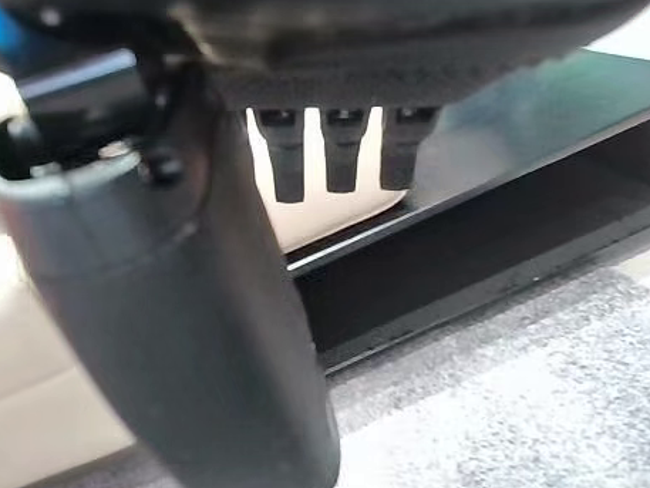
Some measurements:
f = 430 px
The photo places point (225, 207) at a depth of 6 centimeters.
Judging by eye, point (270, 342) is 7 centimeters from the camera.
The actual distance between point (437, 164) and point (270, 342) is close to 50 centimeters.
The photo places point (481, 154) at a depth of 52 centimeters.
